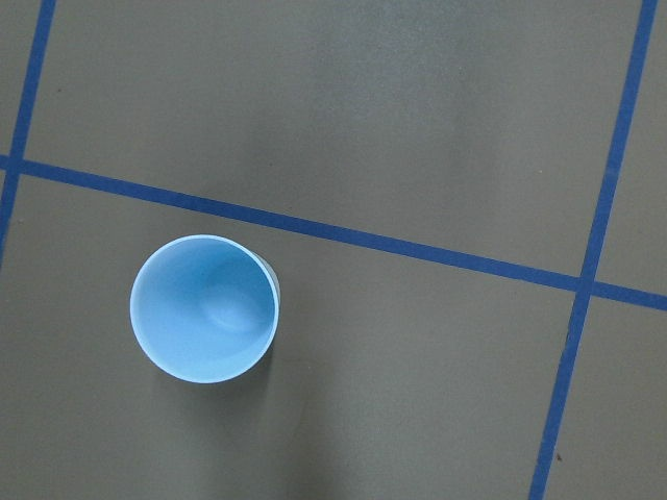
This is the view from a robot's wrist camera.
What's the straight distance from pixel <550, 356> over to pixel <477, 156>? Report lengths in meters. 0.145
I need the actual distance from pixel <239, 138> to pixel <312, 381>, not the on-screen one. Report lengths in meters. 0.174
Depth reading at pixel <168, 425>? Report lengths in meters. 0.333
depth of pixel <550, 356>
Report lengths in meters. 0.327
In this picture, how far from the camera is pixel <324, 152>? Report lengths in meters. 0.326
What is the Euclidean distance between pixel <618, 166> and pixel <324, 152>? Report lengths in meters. 0.198
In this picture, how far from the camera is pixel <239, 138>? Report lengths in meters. 0.327
